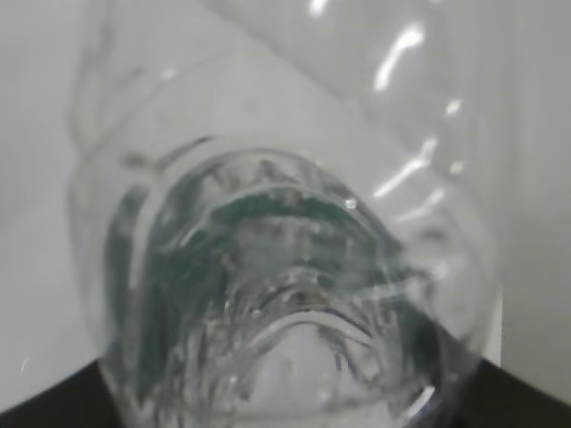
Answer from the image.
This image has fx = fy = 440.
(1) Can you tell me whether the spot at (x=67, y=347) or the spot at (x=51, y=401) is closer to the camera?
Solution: the spot at (x=51, y=401)
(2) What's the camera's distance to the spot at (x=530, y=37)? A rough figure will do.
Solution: approx. 0.39 m
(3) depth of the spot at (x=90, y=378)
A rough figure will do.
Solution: approx. 0.07 m
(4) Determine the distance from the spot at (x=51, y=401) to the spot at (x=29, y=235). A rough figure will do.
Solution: approx. 0.28 m
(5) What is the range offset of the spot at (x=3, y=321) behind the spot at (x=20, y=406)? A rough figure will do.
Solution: approx. 0.21 m
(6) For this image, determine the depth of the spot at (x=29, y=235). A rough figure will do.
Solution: approx. 0.30 m
